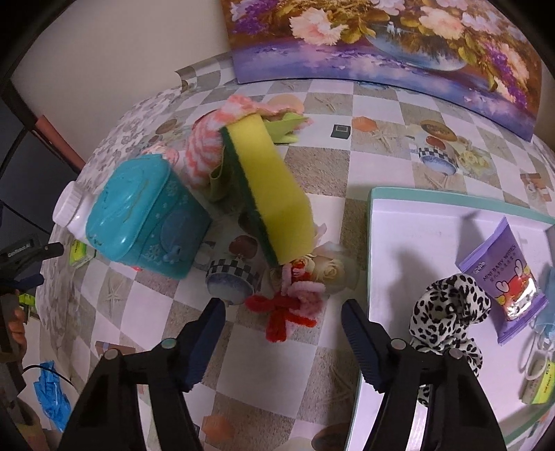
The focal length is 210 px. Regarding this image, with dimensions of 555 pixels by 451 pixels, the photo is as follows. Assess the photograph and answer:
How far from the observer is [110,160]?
0.330 m

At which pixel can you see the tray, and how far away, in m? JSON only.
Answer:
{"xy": [409, 222], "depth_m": 0.153}

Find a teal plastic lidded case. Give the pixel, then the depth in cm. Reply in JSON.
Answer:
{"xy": [145, 215], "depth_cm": 11.5}

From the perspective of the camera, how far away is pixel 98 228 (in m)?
0.112

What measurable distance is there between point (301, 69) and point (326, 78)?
0.043 meters

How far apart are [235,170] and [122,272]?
7.61 inches

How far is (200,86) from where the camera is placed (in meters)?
0.350

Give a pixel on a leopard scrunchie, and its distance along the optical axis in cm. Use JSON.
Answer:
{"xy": [447, 312], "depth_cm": 9.6}

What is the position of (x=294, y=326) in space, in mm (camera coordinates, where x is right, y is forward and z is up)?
(9, 147, -60)

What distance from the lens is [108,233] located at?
0.108 metres

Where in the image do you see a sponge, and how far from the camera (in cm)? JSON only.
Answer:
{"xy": [277, 194], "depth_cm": 10.4}

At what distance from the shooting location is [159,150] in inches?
9.38

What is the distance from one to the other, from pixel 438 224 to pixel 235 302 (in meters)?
0.184

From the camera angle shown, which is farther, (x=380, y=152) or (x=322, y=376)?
(x=380, y=152)

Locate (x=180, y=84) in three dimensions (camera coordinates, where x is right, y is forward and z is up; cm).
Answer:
(-26.7, 40.0, 42.3)

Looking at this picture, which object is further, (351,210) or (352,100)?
(352,100)

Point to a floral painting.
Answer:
[381,45]

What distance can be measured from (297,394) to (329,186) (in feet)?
0.571

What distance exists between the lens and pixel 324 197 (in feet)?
0.595

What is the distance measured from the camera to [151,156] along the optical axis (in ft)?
0.431

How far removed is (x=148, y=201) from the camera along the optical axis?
115mm

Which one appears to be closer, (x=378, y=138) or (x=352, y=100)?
(x=378, y=138)

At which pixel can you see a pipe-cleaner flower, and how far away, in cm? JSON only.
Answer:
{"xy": [291, 302], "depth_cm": 13.5}
